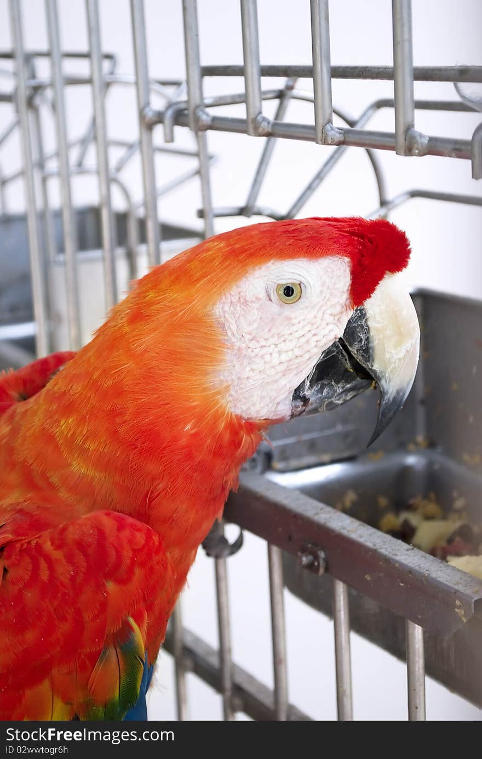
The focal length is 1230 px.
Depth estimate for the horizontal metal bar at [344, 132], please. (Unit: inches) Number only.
24.7
